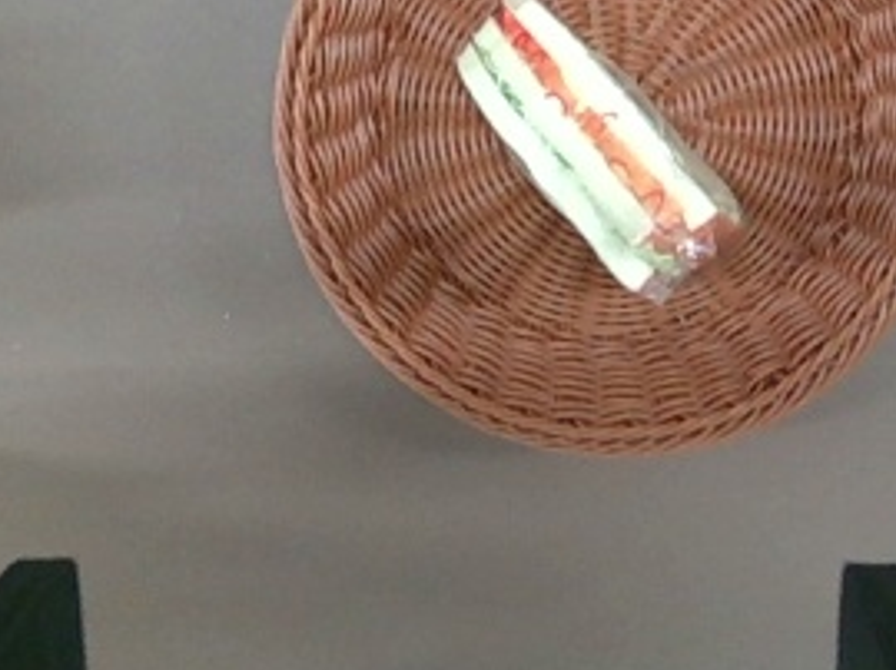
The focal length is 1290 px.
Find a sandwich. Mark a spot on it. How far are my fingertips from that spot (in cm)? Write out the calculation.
Where the fingertips would meet: at (471, 582), depth: about 16.3 cm
Sandwich: at (598, 144), depth: about 50.2 cm
Ahead = object depth - fingertip depth = 50.2 - 16.3 = 33.9 cm
Right of the fingertips: about 2.5 cm
Down from the fingertips: about -6.2 cm
Total distance = sqrt(ahead^2 + right^2 + down^2) = sqrt(33.9^2 + 2.5^2 + (-6.2)^2) = 34.6 cm
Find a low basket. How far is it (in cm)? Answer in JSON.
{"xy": [370, 250], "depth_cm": 57.7}
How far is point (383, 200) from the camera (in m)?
0.589
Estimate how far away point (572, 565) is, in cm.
63.6
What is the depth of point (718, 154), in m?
0.588
